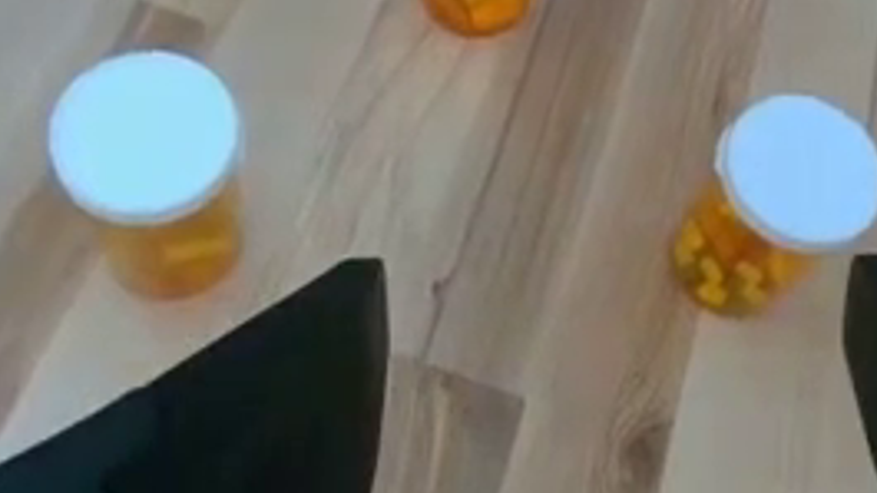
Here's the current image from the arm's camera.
Which way would a fan aimed from the white cap seen at (143,137) at the pill bottle seen at (792,203) push the air, right or left as seen by the camera?
(A) left (B) right
B
Moving the pill bottle seen at (792,203) only sideways to close the gap with the white cap seen at (143,137), does it go left or right?
(A) left (B) right
A
